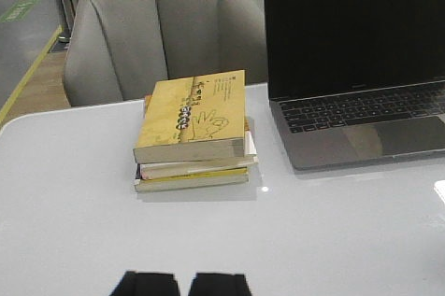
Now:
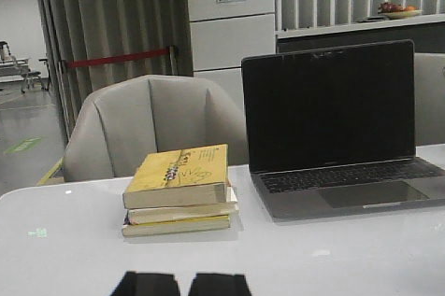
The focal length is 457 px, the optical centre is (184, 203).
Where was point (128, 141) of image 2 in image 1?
[132, 45]
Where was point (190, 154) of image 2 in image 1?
[203, 85]
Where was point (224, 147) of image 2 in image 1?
[241, 74]
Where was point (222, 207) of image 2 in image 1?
[240, 160]
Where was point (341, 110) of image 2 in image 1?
[377, 25]
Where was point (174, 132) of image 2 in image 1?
[183, 31]
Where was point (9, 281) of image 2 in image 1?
[25, 251]
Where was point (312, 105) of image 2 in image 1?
[344, 20]
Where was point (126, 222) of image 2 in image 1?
[138, 177]
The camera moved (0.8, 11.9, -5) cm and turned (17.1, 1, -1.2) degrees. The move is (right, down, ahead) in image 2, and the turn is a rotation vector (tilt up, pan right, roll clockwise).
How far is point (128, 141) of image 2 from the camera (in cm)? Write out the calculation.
Match in image 1: (132, 45)
Lens distortion: small
With the camera's turn undone = (132, 45) rotated by (-17.1, -1, 1.2) degrees = (129, 186)
Parallax in y = 186 − 141 = 45 px
Pixels from centre = 186 − 203 = -17 px
Depth = (focal length × move down − pixels from centre × move ahead) ÷ parallax = (457 × 11.9 − (-17) × (-5)) ÷ 45 = (5438.3 − 85) ÷ 45 = 5353.3 ÷ 45 = 119.0 cm
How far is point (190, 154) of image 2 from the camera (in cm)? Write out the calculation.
Match in image 1: (203, 85)
Lens distortion: small
With the camera's turn undone = (203, 85) rotated by (-17.1, -1, 1.2) degrees = (195, 224)
Parallax in y = 224 − 154 = 70 px
Pixels from centre = 224 − 203 = 21 px
Depth = (focal length × move down − pixels from centre × move ahead) ÷ parallax = (457 × 11.9 − 21 × (-5)) ÷ 70 = (5438.3 − (-105)) ÷ 70 = 5543.3 ÷ 70 = 79.2 cm
